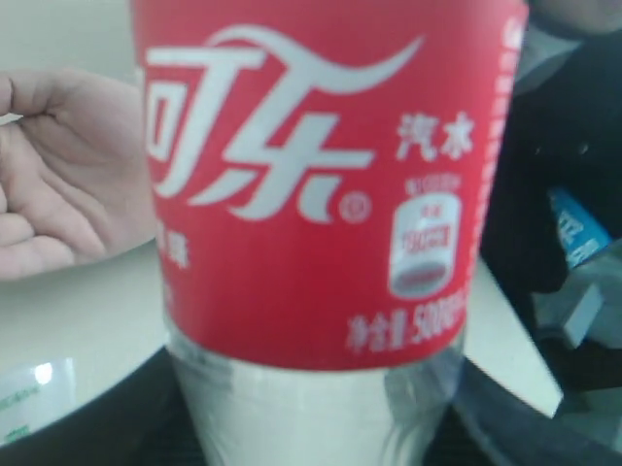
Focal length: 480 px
### Give me the depth of pixel (22, 370). Roughly is fine.
0.29 metres

### What is the depth separation between pixel (496, 416) and pixel (51, 16), the farther of the two? Roughly is fine.
0.33 metres

### What depth does the camera see pixel (553, 110) at? Roughly is fine.
0.57 metres

